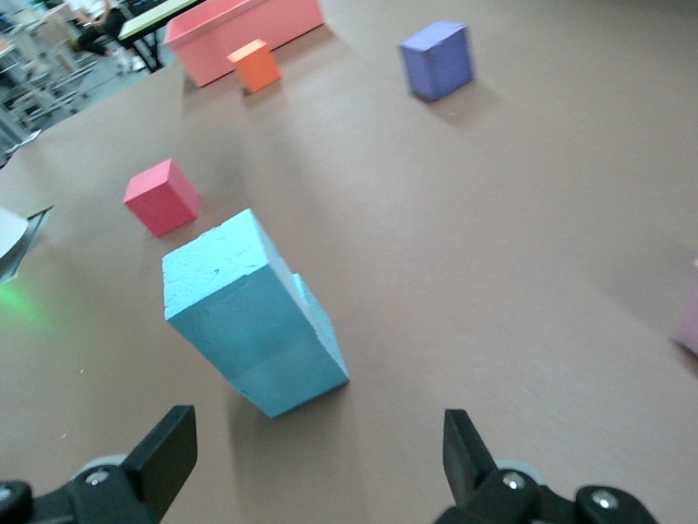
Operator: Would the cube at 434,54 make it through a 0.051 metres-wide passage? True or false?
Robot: false
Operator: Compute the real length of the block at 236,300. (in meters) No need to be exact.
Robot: 0.13 metres
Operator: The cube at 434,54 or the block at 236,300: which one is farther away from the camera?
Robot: the cube
